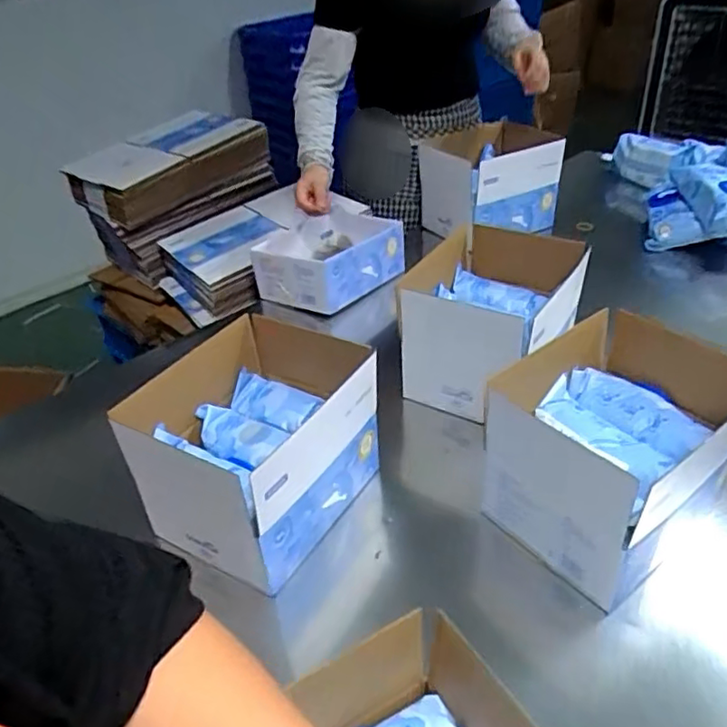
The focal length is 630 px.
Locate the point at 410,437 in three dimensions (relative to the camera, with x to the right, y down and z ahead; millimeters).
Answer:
(78, 122, 1035)

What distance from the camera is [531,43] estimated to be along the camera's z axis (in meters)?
1.47

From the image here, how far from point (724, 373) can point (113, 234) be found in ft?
4.35

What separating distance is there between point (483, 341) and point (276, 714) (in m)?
0.64

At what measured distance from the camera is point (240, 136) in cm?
165.3

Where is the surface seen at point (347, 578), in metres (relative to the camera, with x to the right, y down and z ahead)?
(-0.021, 0.280, 0.816)

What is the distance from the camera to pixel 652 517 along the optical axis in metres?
0.64

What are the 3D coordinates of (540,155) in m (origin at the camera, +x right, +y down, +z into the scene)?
(0.381, -0.447, 1.348)

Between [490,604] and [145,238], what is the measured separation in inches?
44.33

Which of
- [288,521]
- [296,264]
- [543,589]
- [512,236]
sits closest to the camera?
[288,521]

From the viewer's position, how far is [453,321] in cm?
87.3

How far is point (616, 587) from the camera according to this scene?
2.205ft

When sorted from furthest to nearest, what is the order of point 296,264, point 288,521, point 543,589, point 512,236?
point 296,264
point 512,236
point 543,589
point 288,521

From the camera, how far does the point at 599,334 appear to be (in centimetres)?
80.8

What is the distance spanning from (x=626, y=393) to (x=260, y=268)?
738mm

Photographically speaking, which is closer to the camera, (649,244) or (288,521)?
(288,521)

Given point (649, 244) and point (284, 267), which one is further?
point (649, 244)

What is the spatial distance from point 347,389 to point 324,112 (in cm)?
83.1

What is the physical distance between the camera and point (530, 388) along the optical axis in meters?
0.77

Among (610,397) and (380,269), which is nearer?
(610,397)

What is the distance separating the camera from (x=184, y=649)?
31.3cm

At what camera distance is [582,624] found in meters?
0.73

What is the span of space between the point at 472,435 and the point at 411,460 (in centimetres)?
12.2
